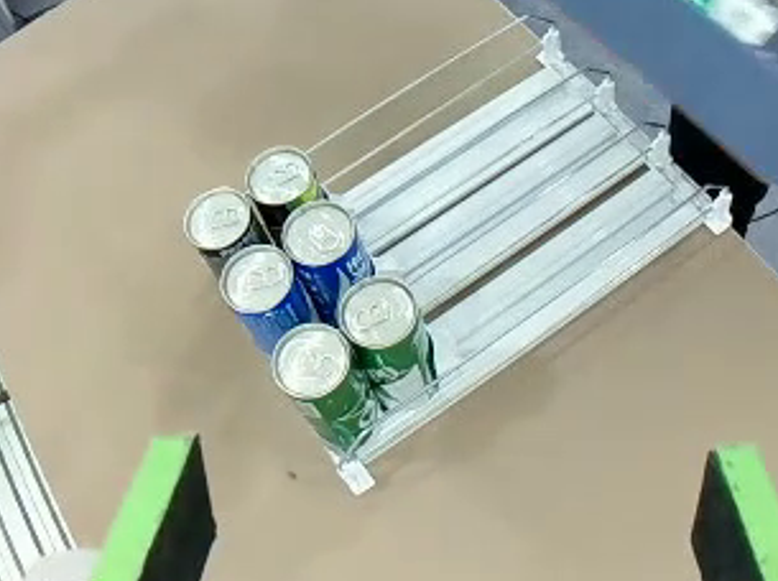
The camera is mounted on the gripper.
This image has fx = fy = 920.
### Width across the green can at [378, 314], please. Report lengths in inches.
around 2.0 in

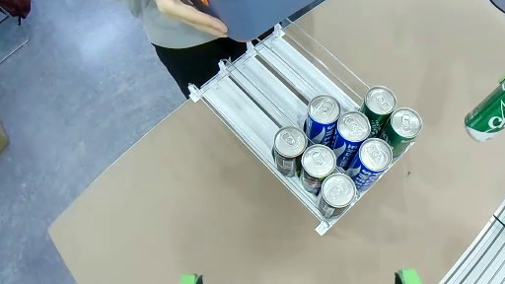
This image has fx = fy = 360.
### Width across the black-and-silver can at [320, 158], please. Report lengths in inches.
around 1.8 in

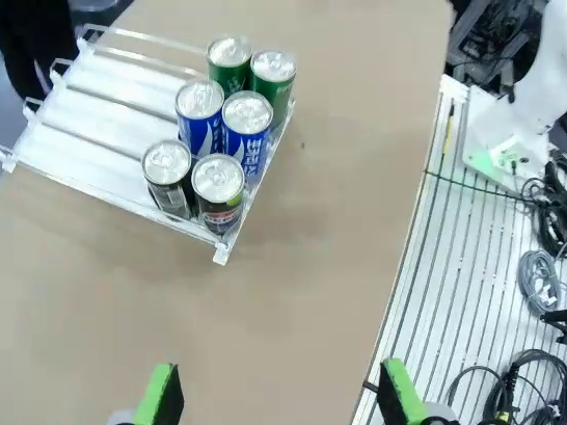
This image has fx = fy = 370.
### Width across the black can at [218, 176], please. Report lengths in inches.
around 1.8 in

